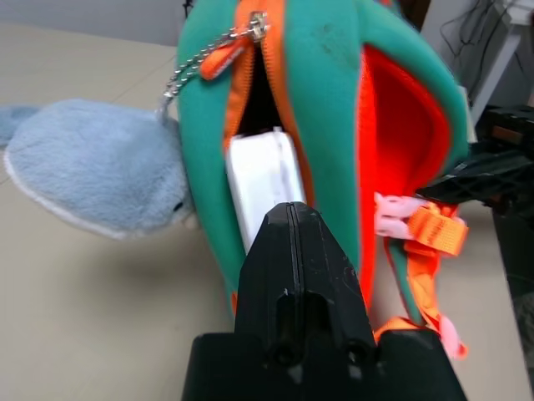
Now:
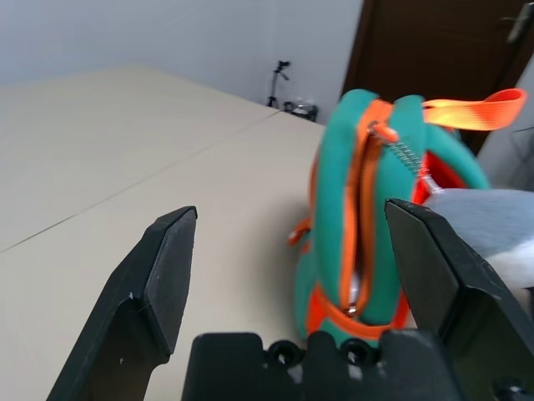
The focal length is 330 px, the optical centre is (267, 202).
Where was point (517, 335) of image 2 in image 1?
on the gripper
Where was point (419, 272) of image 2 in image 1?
on the gripper
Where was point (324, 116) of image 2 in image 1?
hidden
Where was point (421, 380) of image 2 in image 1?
on the gripper
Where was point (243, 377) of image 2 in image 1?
on the gripper
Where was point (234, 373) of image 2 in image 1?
on the gripper
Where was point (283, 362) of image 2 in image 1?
on the gripper
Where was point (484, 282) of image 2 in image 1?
on the gripper
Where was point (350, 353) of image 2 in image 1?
on the gripper
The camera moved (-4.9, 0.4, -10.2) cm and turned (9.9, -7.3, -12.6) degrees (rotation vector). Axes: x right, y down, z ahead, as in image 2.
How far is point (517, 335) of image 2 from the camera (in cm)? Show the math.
Same point in image 1: it moves with the camera, so can't triangulate
Estimated depth ≈ 6.5 cm
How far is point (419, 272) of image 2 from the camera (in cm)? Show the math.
Same point in image 1: it moves with the camera, so can't triangulate
Estimated depth ≈ 9.7 cm
